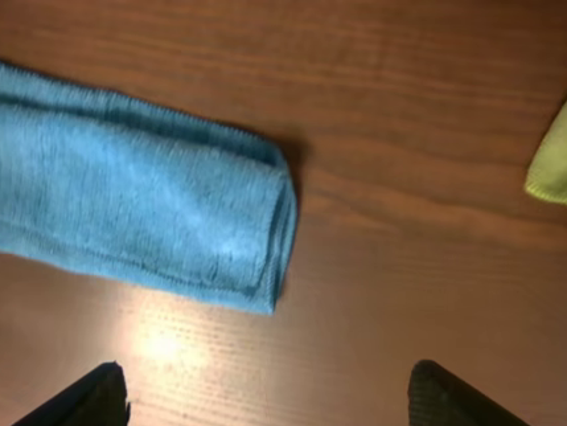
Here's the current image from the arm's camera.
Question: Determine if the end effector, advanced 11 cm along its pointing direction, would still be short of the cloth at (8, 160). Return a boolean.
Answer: True

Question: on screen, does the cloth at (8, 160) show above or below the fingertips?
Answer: The cloth at (8, 160) appears above the fingertips in the camera image.

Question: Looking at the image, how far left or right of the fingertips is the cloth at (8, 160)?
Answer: Best guess: 6.5 in left.

